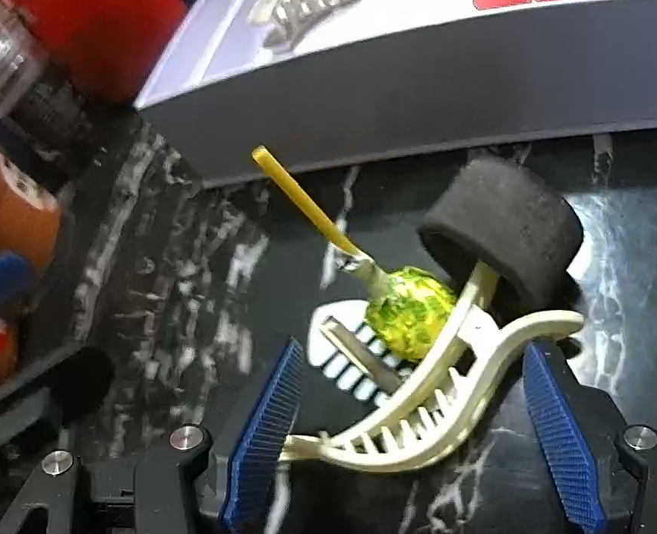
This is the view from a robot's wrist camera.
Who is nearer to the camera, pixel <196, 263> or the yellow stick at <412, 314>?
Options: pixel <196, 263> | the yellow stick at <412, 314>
the yellow stick at <412, 314>
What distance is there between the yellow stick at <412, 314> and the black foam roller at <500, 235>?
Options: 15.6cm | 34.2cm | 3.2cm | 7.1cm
3.2cm
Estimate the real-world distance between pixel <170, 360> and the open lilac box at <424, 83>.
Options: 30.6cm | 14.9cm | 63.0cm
14.9cm
